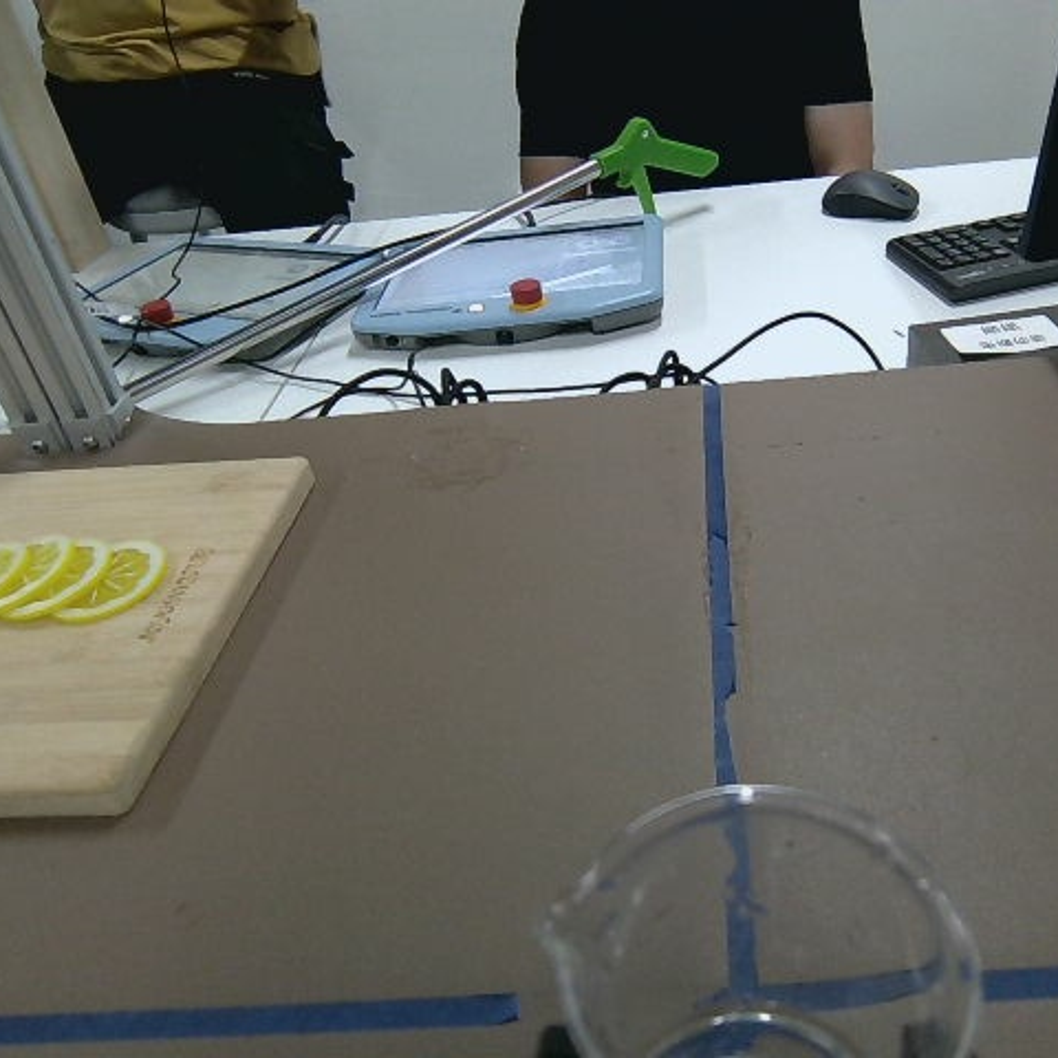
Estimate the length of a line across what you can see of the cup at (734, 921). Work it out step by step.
Real span ≈ 13.5 cm
Edge pixels: (543, 921), (959, 921)
Span in pixels = 959 − 543 = 416 px
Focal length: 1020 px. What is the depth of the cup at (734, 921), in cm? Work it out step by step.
Distance = focal length × real span ÷ span in pixels = 1020 × 13.5 ÷ 416 = 33.1 cm
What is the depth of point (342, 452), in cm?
61.4
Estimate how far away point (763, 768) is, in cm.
39.3
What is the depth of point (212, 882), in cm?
37.3
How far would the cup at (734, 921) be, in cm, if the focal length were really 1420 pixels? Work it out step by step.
Distance = focal length × real span ÷ span in pixels = 1420 × 13.5 ÷ 416 = 46.1 cm
